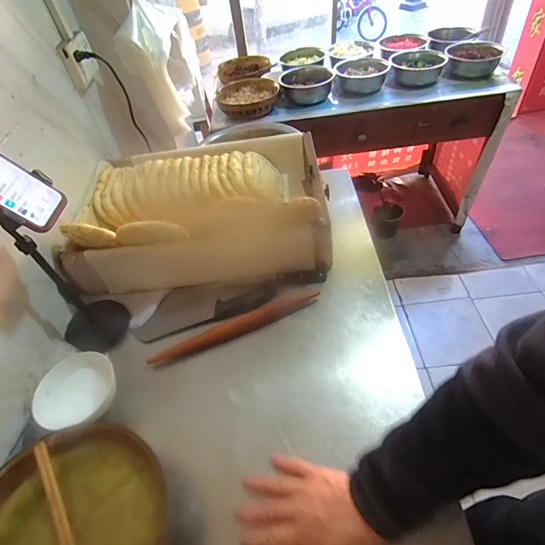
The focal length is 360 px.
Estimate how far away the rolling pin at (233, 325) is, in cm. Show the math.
Opposite edges: (148, 364), (320, 292)
True span ≈ 32.6 cm
Span in the image = √((320 − 148)² + (364 − 292)²) = 186 px
Distance = focal length × true span ÷ span in the image = 360 × 32.6 ÷ 186 = 63.1 cm
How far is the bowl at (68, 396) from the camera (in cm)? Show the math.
Opposite edges: (34, 391), (116, 391)
True span ≈ 12.6 cm
Span in the image = 116 − 34 = 82 px
Distance = focal length × true span ÷ span in the image = 360 × 12.6 ÷ 82 = 55.3 cm
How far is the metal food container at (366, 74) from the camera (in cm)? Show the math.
Opposite edges: (334, 70), (390, 70)
True span ≈ 23.7 cm
Span in the image = 390 − 334 = 56 px
Distance = focal length × true span ÷ span in the image = 360 × 23.7 ÷ 56 = 152.4 cm
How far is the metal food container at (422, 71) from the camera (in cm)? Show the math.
Opposite edges: (389, 60), (447, 60)
True span ≈ 24.7 cm
Span in the image = 447 − 389 = 58 px
Distance = focal length × true span ÷ span in the image = 360 × 24.7 ÷ 58 = 153.3 cm
